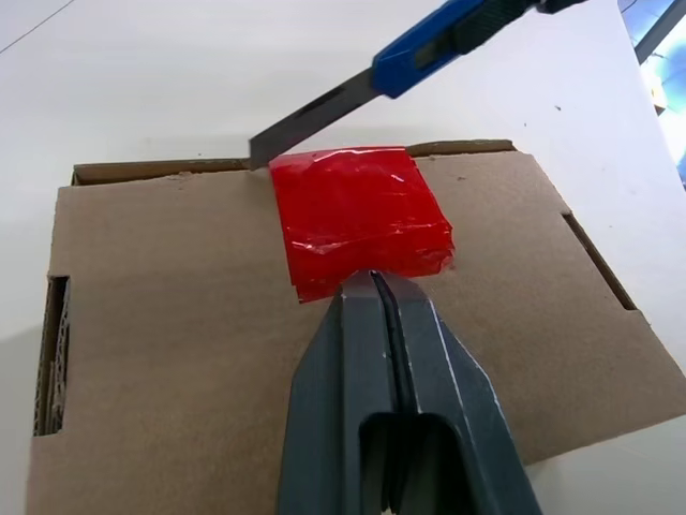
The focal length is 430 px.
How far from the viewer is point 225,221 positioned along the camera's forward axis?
0.11 meters

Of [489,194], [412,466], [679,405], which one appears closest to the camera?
[412,466]

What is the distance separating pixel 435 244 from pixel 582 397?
0.166ft

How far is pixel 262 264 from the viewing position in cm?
10.7

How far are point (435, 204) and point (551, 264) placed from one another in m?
0.04

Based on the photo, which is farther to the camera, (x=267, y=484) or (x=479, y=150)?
(x=479, y=150)

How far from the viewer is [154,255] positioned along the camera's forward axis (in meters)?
0.10

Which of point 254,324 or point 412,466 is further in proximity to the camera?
point 254,324

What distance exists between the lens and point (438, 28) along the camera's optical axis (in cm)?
11.5

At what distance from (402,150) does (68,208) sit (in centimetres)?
9.5

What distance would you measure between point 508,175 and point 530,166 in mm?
15

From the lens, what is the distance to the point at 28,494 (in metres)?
0.07

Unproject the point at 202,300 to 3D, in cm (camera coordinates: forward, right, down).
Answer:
(10.0, -3.3, 1.0)

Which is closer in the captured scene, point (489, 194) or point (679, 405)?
point (679, 405)

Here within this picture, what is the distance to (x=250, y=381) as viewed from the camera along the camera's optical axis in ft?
0.30

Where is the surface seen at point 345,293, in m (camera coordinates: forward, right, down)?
(0.078, 0.001, 0.006)

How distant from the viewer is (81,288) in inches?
3.83

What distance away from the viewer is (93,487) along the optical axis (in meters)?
0.08

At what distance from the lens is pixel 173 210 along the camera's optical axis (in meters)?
0.11

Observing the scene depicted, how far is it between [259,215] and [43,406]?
64 mm

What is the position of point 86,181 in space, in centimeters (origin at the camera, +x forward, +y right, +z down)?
(12.4, -7.6, -2.3)

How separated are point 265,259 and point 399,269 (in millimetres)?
34

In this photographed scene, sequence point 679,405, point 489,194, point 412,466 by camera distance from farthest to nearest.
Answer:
point 489,194, point 679,405, point 412,466
